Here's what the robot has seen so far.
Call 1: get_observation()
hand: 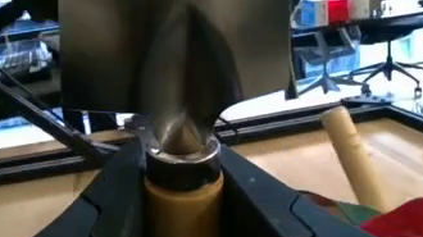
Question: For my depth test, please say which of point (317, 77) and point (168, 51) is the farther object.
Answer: Point (317, 77) lies farther out.

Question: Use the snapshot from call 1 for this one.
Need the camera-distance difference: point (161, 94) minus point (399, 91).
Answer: Roughly -349.7 centimeters.

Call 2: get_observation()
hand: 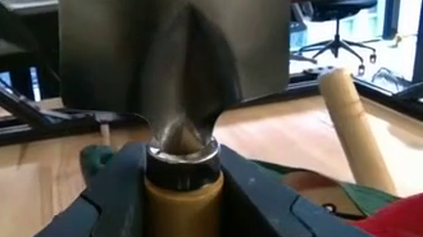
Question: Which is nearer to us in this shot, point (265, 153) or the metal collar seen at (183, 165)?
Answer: The metal collar seen at (183, 165), by the look of it.

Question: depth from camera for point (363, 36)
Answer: Approximately 394.0 centimeters.

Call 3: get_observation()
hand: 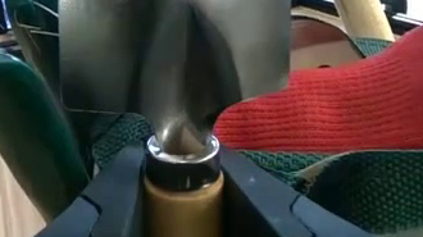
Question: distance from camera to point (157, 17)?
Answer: 7.8 centimeters or so.

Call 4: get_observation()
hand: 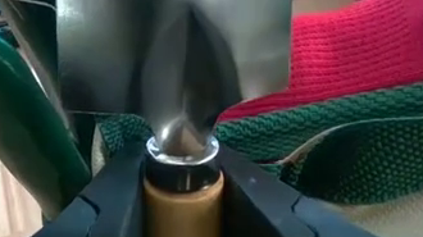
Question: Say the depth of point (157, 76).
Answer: 7.8 centimeters from the camera.

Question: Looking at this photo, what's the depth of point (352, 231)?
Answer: About 6.7 centimeters.

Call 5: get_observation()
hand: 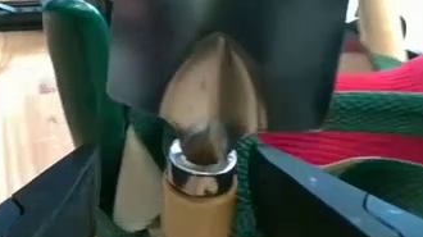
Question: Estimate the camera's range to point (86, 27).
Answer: It's about 9.7 centimeters away.

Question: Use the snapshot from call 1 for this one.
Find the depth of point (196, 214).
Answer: The camera is 8.6 centimeters from point (196, 214).

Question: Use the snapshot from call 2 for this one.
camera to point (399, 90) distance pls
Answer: Looks like 66.4 centimeters.

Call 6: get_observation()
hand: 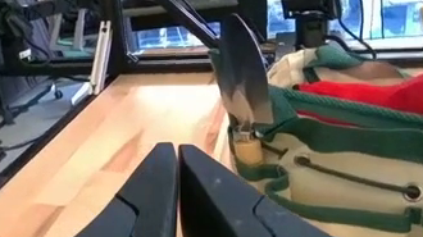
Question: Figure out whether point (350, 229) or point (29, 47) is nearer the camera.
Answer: Pretty sure it's point (350, 229).

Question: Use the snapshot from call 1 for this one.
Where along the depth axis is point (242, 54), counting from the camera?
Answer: Roughly 8.6 centimeters.

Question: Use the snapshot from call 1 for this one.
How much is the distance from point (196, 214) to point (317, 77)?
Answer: It's about 367.3 centimeters.

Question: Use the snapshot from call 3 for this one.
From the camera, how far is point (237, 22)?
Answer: The depth is 8.2 centimeters.

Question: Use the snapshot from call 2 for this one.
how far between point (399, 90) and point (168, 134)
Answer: Somewhere around 64.7 centimeters.

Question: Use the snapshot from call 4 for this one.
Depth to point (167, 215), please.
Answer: About 8.2 centimeters.

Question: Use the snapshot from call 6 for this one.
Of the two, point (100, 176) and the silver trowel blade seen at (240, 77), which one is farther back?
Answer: I'd go with point (100, 176).

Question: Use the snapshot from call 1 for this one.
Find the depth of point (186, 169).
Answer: It's roughly 8.4 centimeters from the lens.

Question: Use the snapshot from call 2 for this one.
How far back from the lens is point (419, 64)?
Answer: 329.1 centimeters, roughly.

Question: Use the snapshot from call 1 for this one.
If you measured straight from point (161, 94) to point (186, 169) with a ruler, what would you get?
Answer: 1.6 centimeters or so.

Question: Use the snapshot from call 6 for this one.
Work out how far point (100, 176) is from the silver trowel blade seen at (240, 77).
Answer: It's about 25.5 centimeters.

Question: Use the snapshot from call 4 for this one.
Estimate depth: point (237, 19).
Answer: Roughly 7.9 centimeters.

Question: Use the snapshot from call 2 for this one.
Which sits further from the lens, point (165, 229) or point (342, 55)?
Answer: Probably point (342, 55).

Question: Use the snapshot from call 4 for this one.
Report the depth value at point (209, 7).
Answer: Looks like 7.6 centimeters.

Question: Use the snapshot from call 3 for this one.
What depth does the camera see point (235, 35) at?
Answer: Close to 8.2 centimeters.

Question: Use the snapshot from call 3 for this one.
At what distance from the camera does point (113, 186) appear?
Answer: 7.7 centimeters.

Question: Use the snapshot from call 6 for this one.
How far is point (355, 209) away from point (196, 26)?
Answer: Estimated: 55.6 centimeters.

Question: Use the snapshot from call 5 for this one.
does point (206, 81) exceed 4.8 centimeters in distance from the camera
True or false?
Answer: True.

